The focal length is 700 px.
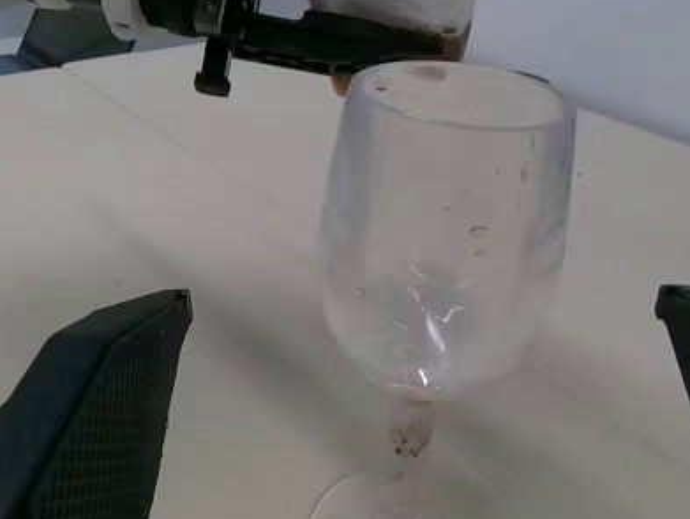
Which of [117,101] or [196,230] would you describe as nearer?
[196,230]

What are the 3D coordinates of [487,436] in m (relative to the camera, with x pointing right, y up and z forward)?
(0.064, -0.079, 0.310)

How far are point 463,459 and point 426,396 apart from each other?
0.302 ft

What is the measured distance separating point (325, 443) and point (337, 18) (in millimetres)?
174

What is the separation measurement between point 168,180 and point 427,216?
0.370 meters

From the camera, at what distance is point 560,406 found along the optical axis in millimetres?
328

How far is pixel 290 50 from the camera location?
248 millimetres

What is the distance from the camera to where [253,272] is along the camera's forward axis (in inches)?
16.21

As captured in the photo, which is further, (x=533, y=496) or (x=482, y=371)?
(x=533, y=496)

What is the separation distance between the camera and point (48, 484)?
61 mm

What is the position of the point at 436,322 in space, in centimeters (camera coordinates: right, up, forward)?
(2.6, -1.7, 19.4)

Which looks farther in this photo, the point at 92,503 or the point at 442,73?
the point at 442,73

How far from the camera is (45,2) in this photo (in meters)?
0.261

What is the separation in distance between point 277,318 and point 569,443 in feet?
0.520

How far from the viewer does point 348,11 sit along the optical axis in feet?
0.785

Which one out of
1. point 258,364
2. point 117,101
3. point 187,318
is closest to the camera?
point 187,318

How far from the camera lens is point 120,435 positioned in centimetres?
7.5

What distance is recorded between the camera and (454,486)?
285mm

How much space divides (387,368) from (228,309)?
0.185 m

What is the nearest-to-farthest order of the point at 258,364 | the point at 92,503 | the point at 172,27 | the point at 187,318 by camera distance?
the point at 92,503 → the point at 187,318 → the point at 172,27 → the point at 258,364

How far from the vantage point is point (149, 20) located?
251 millimetres

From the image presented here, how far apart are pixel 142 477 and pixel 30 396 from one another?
20mm

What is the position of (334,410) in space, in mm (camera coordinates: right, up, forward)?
(-5, -69, 318)
